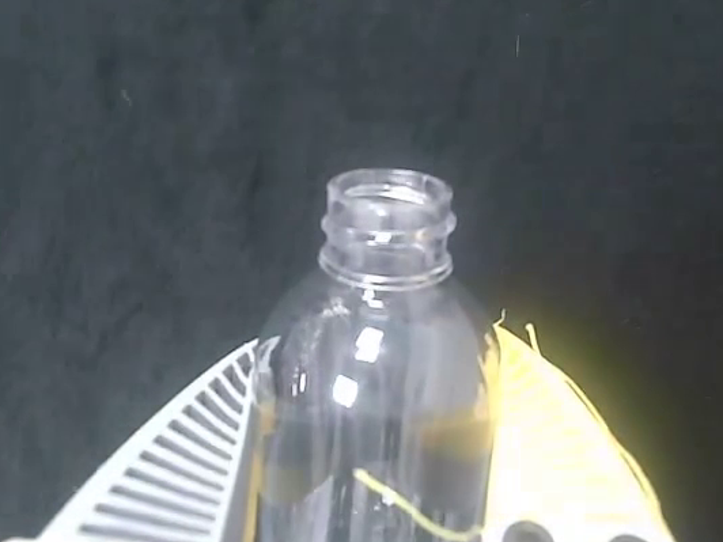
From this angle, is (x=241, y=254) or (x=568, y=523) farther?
(x=241, y=254)

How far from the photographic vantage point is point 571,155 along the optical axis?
0.650ft

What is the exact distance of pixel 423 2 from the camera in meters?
0.208

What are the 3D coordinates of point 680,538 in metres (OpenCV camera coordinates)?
(0.093, 0.078, 0.181)

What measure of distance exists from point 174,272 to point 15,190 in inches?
2.33

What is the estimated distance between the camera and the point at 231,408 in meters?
0.106

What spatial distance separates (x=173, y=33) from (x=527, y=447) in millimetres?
176

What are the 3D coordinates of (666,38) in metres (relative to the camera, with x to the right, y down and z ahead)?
(0.102, -0.078, 0.205)

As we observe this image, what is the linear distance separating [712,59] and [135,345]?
0.684ft

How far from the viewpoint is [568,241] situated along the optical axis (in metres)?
0.194

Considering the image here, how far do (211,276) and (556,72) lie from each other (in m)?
0.130

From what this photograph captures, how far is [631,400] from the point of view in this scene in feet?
0.613

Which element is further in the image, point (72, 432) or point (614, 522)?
point (72, 432)

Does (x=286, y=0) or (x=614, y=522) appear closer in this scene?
(x=614, y=522)

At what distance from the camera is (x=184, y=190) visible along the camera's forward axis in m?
0.197

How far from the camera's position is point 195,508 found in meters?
0.086

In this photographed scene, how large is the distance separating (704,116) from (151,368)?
0.635 ft

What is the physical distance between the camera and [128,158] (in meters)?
0.199

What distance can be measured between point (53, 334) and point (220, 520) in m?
0.132

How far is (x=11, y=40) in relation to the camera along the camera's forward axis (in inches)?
8.14

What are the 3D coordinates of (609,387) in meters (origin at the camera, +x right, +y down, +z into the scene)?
(0.075, 0.036, 0.187)
